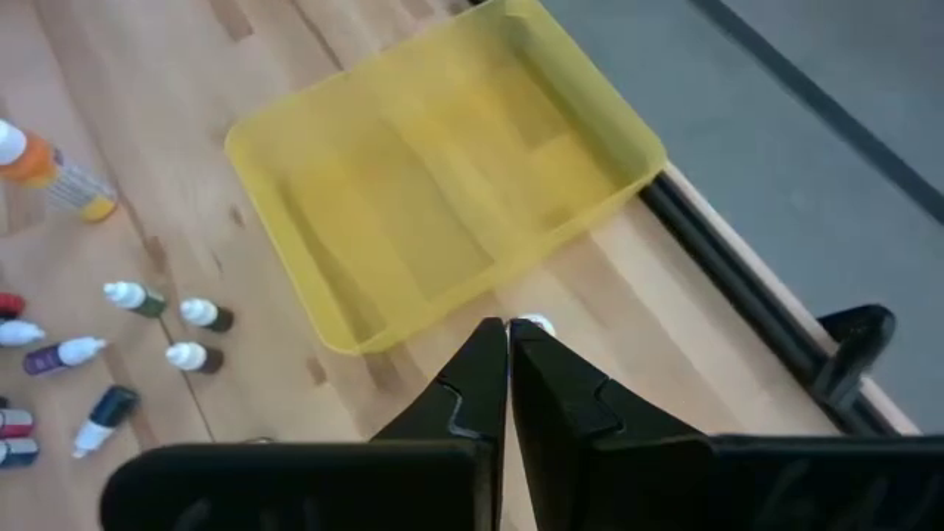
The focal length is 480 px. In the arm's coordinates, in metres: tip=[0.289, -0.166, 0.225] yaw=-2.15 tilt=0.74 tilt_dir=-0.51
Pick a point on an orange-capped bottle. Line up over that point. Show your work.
Orange-capped bottle: at (34, 164)
Going straight down, the gripper lands at: (504, 416)
Error right in the image: about -0.312 m
Error up in the image: about 0.155 m
Image right, in the arm's axes = (cos(yaw), sin(yaw)) = (cos(-2.15), sin(-2.15)) = (-0.547, -0.837)
Image up, in the arm's axes = (-sin(yaw), cos(yaw)) = (0.837, -0.547)
Move = error right * image right + error up * image up = -0.312 * (-0.547, -0.837) + 0.155 * (0.837, -0.547) = (0.300, 0.176) m
Target = tip + move = (0.289, -0.166) + (0.300, 0.176) = (0.589, 0.010) m
Length of the move = sqrt(0.300^2 + 0.176^2) = 0.348 m
Lined up to begin with (within 0.02 m)? 0.348 >= 0.02, so no
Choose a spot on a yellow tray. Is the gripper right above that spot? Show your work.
Yellow tray: at (444, 161)
Going straight down, the gripper lands at: (504, 416)
Error right in the image: about -0.045 m
Error up in the image: about 0.200 m
Image right, in the arm's axes = (cos(yaw), sin(yaw)) = (cos(-2.15), sin(-2.15)) = (-0.547, -0.837)
Image up, in the arm's axes = (-sin(yaw), cos(yaw)) = (0.837, -0.547)
Move = error right * image right + error up * image up = -0.045 * (-0.547, -0.837) + 0.200 * (0.837, -0.547) = (0.192, -0.072) m
Target = tip + move = (0.289, -0.166) + (0.192, -0.072) = (0.481, -0.238) m
Length of the move = sqrt(0.192^2 + (-0.072)^2) = 0.205 m
Lined up (within 0.02 m)? 0.205 >= 0.02, so no
